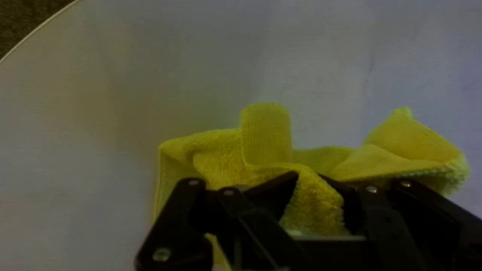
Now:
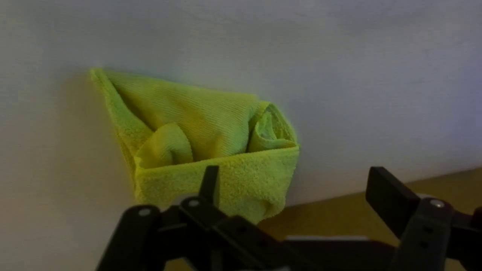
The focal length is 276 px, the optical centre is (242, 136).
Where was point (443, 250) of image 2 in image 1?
on the gripper
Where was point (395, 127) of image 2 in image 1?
hidden
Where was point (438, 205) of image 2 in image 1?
on the gripper
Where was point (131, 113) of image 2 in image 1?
hidden
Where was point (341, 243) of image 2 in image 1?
on the gripper
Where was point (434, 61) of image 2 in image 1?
hidden
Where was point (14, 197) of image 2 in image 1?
[15, 229]
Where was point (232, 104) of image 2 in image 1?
hidden
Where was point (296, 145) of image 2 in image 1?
hidden
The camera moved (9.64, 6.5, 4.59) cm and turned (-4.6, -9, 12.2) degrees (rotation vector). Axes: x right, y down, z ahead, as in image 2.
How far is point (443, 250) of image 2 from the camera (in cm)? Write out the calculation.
Match in image 1: it moves with the camera, so can't triangulate
Estimated depth ≈ 8.3 cm
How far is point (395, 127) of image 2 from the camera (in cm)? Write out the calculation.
Match in image 1: hidden, so can't triangulate
Estimated depth ≈ 26.2 cm
